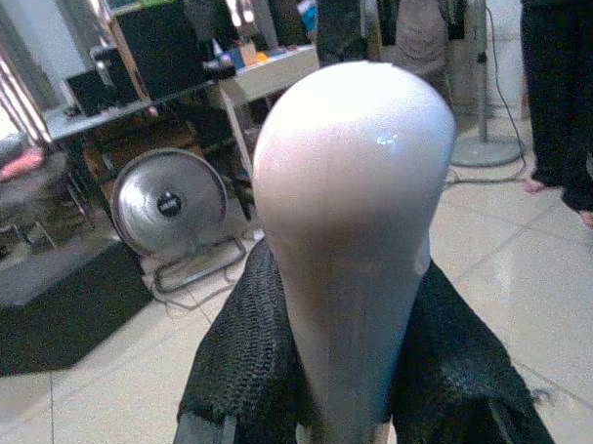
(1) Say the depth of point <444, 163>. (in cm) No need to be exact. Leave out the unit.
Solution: 6
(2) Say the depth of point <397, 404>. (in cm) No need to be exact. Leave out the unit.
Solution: 7
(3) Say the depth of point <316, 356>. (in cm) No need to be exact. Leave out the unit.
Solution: 6
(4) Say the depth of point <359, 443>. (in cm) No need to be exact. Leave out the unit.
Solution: 8
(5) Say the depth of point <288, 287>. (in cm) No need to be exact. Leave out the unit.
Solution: 6
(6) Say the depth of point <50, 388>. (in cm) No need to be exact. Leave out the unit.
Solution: 119
